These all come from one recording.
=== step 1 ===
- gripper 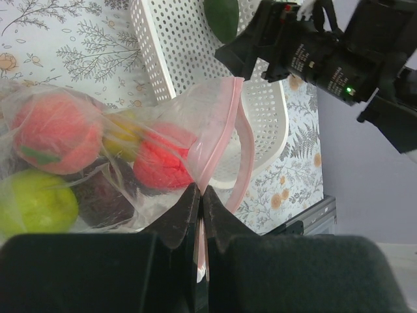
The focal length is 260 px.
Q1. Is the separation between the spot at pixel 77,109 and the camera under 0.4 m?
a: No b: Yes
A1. b

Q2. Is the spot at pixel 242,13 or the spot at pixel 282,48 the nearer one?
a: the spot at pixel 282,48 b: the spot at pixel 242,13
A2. a

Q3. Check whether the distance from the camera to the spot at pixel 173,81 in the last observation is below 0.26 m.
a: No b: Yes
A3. a

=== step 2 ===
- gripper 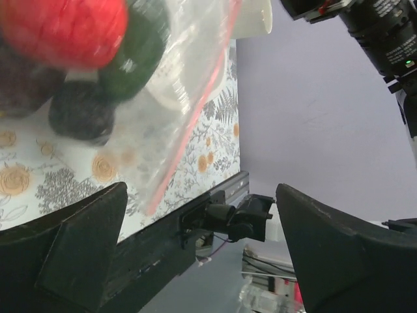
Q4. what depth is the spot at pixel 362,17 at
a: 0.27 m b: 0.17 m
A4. a

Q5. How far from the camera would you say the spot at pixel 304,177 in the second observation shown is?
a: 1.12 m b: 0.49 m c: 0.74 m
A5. c

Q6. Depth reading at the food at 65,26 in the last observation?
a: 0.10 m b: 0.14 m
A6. b

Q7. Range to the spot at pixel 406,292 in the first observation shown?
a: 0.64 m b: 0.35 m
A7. a

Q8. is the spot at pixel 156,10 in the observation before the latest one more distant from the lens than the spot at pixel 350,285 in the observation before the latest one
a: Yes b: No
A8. a

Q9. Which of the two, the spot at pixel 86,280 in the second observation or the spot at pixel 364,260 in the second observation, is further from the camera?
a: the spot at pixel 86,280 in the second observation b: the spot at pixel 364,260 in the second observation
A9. a

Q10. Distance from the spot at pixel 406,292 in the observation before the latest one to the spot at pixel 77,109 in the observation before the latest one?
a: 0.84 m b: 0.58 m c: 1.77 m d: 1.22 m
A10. a

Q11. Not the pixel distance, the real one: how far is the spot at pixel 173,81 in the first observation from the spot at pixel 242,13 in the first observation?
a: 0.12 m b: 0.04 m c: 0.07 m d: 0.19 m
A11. d

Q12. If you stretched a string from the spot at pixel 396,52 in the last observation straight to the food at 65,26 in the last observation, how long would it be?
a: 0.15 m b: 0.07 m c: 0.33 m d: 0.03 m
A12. c

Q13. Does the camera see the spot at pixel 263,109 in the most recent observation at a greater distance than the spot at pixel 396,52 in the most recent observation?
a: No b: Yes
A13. b

